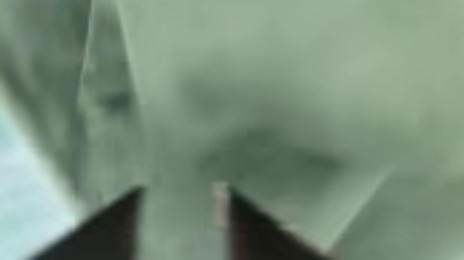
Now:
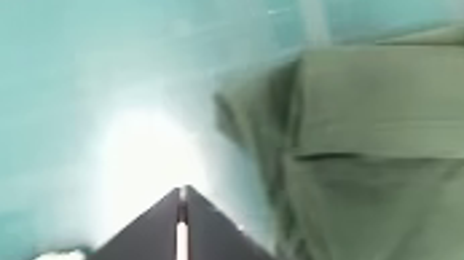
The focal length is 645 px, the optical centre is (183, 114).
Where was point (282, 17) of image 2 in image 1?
out of view
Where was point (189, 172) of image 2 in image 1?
out of view
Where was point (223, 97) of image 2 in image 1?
out of view
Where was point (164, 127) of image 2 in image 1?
out of view
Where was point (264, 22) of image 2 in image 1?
out of view
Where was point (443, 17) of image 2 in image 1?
out of view
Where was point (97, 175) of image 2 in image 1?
out of view
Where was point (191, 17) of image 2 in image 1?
out of view
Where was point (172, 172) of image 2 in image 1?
out of view
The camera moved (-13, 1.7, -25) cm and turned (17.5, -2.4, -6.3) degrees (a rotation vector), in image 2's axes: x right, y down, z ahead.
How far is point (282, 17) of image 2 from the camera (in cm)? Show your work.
Match in image 1: out of view, so can't triangulate
Estimated depth ≈ 51.0 cm
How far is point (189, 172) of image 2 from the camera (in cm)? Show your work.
Match in image 1: out of view, so can't triangulate
Estimated depth ≈ 50.5 cm
